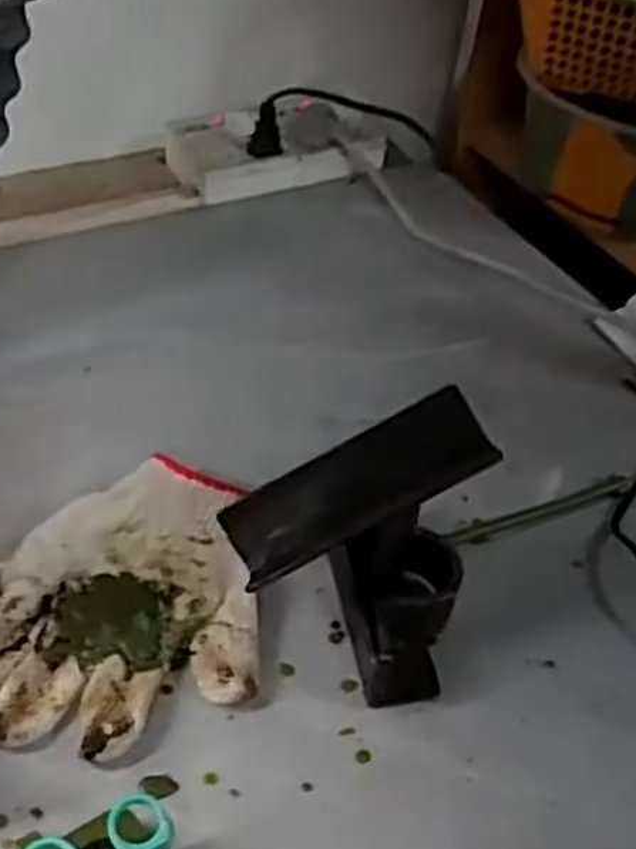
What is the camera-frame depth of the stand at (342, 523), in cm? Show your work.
Opposite edges: (248, 589), (502, 454)
True span across the view ≈ 14.2 cm
Apparent span = √((502 - 248)² + (589 - 454)²) = 288 px
Focal length ≈ 1010 px
Distance = focal length × true span / apparent span = 1010 × 14.2 / 288 = 49.8 cm
